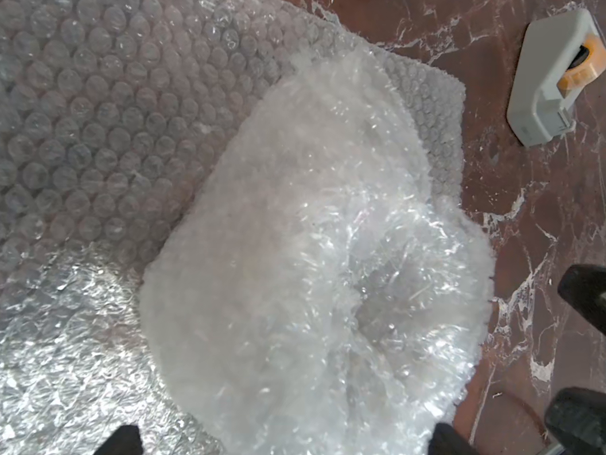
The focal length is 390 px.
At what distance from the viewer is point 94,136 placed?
163 mm

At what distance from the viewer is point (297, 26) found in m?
0.230

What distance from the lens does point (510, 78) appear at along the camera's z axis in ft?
1.291

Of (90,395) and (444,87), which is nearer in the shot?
(90,395)

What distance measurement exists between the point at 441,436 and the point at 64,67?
0.182 m

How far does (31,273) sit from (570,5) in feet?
1.983

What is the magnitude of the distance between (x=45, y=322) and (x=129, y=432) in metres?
0.093

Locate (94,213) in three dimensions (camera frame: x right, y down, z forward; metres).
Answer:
(-0.092, -0.006, 0.164)

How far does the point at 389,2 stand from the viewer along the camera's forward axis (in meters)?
0.281

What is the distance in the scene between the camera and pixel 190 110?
0.189 meters

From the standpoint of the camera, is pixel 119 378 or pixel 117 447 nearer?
pixel 117 447

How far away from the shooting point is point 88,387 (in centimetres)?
16.4

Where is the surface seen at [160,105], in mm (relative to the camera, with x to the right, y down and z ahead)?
(-69, -55, 181)

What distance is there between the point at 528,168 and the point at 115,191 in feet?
1.343

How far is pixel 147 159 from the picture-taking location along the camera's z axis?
17.7 cm

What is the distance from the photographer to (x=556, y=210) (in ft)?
1.536

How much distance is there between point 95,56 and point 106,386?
0.137m

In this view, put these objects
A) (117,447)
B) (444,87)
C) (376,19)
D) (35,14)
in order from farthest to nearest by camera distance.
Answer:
(444,87)
(376,19)
(35,14)
(117,447)

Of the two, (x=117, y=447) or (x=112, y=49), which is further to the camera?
(x=112, y=49)

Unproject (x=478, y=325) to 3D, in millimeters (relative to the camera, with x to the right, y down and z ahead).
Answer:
(68, 35, 154)

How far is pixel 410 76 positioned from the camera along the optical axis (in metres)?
0.295

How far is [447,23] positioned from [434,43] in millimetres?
27

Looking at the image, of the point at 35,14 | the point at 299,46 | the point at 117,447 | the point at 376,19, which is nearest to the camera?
the point at 117,447
